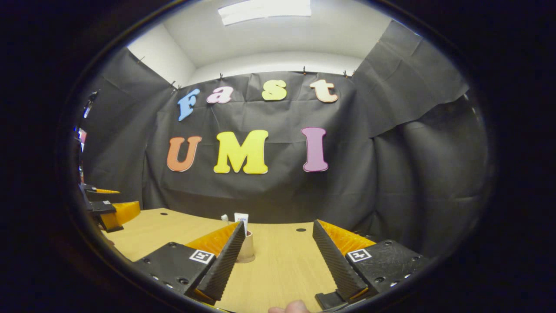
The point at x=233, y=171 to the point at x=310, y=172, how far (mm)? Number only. 468
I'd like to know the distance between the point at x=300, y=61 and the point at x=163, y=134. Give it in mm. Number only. 2011
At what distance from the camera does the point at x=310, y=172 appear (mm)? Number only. 778
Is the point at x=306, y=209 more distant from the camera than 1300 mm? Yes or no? no
